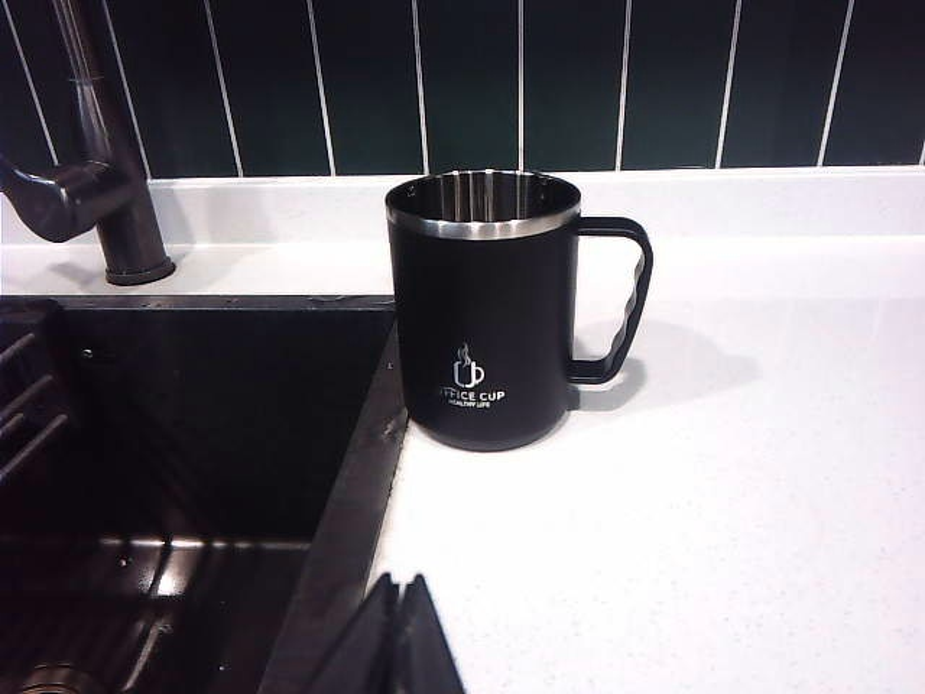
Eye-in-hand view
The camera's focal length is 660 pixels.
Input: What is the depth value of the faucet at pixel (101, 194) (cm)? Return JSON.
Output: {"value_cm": 44.2}
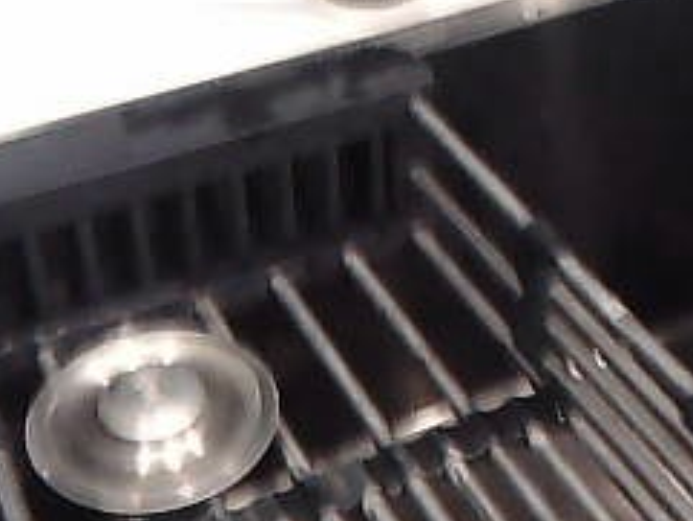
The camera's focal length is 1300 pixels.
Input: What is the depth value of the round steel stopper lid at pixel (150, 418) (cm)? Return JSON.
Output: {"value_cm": 43.9}
